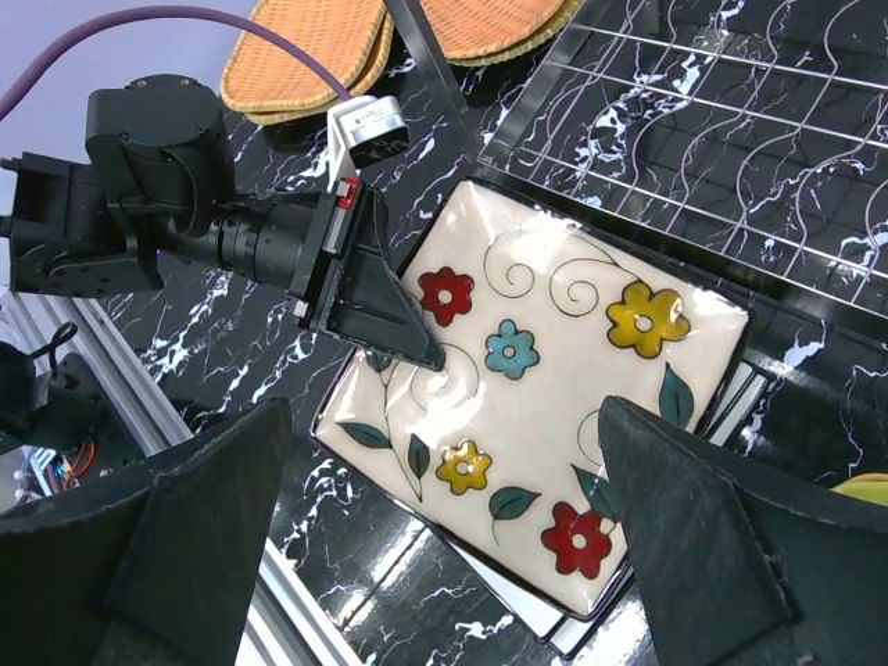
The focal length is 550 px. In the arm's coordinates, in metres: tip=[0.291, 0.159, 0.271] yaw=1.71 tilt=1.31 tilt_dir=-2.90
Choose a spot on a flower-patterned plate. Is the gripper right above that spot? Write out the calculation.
Flower-patterned plate: at (550, 319)
Where the gripper would land: (571, 501)
Offset right in the picture ≈ 0.000 m
Offset up in the picture ≈ 0.113 m
Picture right, in the arm's axes = (cos(yaw), sin(yaw)) = (cos(1.71), sin(1.71)) = (-0.139, 0.990)
Picture up, in the arm's axes = (-sin(yaw), cos(yaw)) = (-0.990, -0.139)
Move = offset right × picture right + offset up × picture up = 0.000 × (-0.139, 0.990) + 0.113 × (-0.990, -0.139) = (-0.112, -0.016) m
Goal = tip + move = (0.291, 0.159) + (-0.112, -0.016) = (0.179, 0.143) m
Length of the move = √((-0.112)² + (-0.016)²) = 0.113 m
Lined up (within 0.02 m)? 0.113 ≥ 0.02, so no
